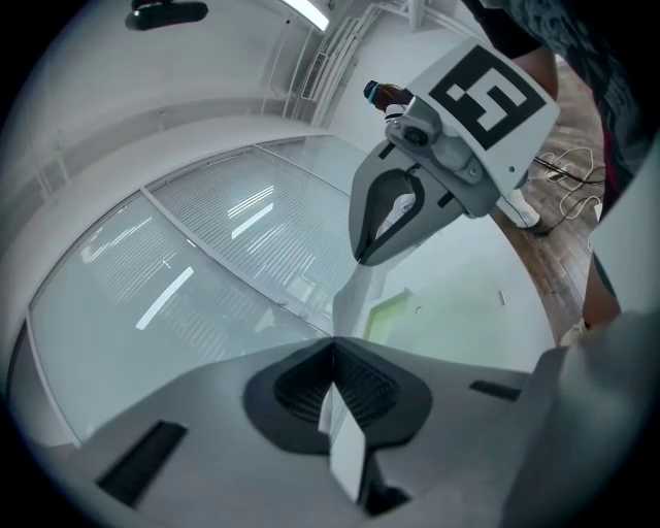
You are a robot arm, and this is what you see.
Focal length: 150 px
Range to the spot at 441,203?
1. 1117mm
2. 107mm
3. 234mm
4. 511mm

2

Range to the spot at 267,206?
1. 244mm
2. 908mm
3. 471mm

2

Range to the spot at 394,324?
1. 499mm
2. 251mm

1

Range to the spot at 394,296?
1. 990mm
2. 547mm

2

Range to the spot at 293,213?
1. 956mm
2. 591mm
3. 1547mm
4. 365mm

1

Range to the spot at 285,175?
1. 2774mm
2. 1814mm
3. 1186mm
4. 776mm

3

